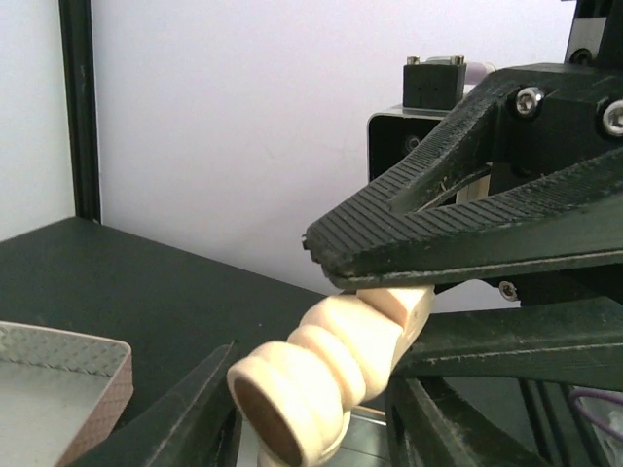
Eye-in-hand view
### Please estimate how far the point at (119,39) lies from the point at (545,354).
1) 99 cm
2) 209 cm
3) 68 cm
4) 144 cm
3

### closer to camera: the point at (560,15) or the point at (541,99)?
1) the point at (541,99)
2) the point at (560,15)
1

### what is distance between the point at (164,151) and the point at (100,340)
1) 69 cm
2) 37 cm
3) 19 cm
2

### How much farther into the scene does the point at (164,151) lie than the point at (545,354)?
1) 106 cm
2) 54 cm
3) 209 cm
2

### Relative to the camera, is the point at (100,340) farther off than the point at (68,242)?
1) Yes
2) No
2

